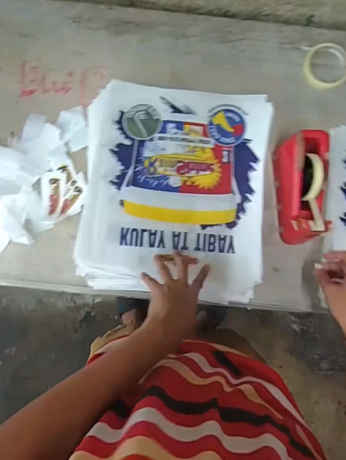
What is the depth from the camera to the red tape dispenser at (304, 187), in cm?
57.0
